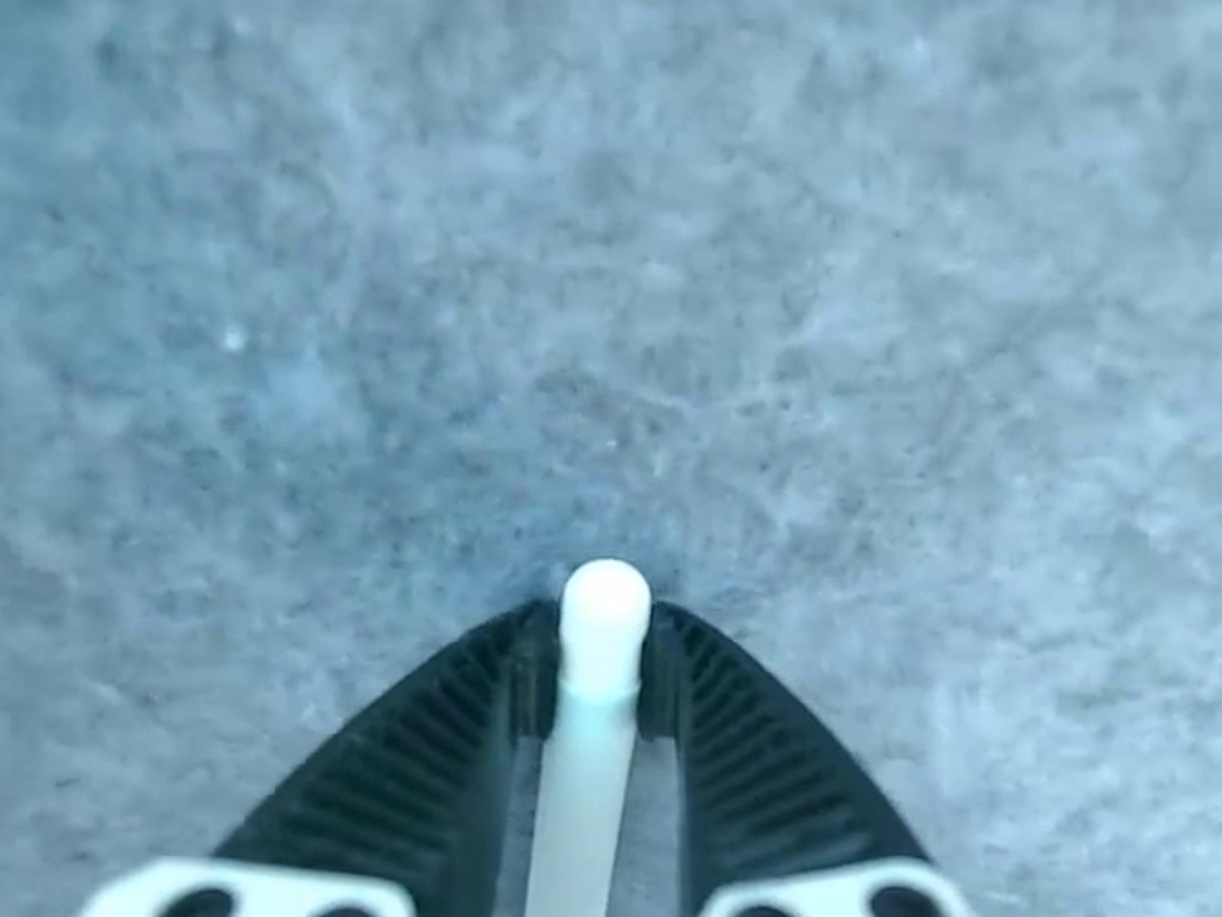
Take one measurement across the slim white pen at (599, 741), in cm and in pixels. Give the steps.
True size ≈ 1.1 cm
Edges: (550, 735), (632, 746)
Apparent size = √((632 - 550)² + (746 - 735)²) = 83 px
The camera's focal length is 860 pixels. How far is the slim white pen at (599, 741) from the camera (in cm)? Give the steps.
Distance from the camera = focal length × true size / apparent size = 860 × 1.1 / 83 = 11.4 cm
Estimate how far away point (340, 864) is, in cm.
7.8
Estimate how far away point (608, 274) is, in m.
0.098
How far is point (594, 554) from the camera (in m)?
0.112
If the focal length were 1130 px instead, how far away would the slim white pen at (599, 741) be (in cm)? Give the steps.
Distance from the camera = focal length × true size / apparent size = 1130 × 1.1 / 83 = 15.0 cm
